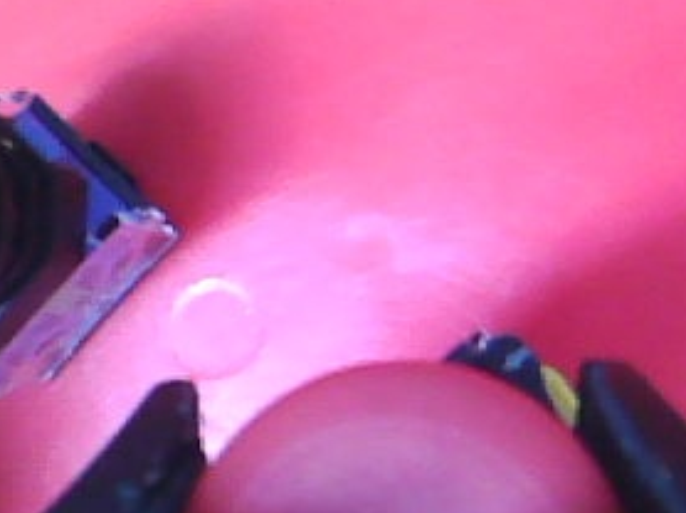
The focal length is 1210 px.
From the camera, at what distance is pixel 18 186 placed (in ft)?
0.540

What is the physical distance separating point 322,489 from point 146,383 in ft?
0.361

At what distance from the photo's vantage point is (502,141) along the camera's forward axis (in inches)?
7.37

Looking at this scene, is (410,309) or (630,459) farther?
(410,309)

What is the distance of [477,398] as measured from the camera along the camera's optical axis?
9.3 cm

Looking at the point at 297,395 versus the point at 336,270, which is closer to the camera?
the point at 297,395

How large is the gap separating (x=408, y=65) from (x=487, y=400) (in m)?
0.107

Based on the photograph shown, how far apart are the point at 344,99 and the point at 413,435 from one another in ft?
0.360

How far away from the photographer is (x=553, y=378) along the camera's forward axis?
0.138m

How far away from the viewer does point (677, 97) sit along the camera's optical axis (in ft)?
0.598

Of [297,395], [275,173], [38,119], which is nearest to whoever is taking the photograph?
[297,395]

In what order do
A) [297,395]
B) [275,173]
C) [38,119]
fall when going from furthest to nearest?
1. [275,173]
2. [38,119]
3. [297,395]

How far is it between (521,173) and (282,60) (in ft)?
0.142

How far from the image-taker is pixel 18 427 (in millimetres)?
200

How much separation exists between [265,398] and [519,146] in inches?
2.17

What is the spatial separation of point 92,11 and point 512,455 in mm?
138

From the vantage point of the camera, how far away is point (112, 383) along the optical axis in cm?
19.7

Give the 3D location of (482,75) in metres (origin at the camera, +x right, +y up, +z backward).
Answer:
(0.022, 0.028, -0.189)

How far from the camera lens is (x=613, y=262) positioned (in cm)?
18.2

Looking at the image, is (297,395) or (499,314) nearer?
(297,395)

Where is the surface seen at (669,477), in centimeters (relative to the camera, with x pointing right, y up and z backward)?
(2.4, -1.6, -9.2)

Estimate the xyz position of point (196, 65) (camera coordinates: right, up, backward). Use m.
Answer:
(-0.024, 0.031, -0.199)

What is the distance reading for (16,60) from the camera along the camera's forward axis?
206 millimetres
